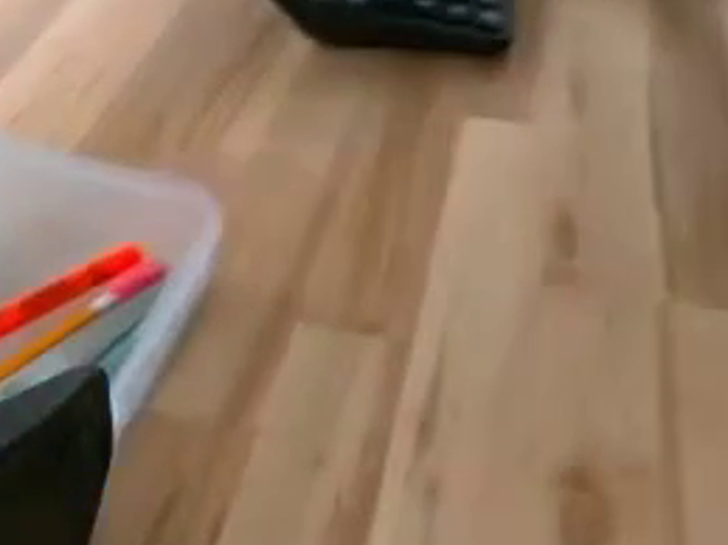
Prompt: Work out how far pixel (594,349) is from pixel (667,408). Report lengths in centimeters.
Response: 3.3 cm

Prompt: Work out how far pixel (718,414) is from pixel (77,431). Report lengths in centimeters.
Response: 26.7 cm

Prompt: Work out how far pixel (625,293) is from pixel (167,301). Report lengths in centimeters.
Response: 17.3 cm

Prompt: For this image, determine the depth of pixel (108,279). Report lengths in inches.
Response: 13.1 in

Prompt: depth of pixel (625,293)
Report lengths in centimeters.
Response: 35.2 cm

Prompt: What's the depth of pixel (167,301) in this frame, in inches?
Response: 12.2 in

